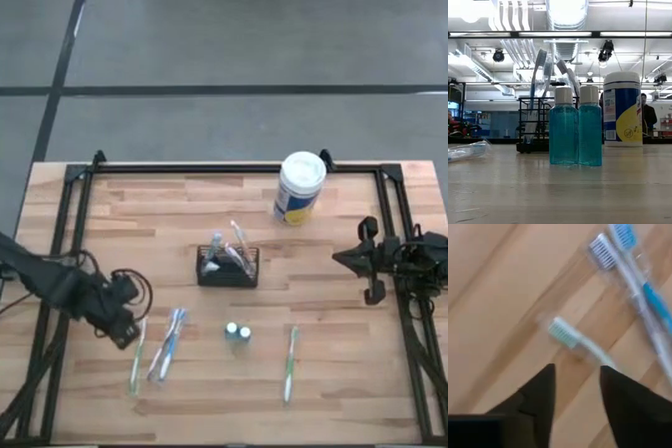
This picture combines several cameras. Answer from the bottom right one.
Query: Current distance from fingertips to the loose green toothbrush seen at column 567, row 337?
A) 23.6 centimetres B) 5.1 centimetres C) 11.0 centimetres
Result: C)
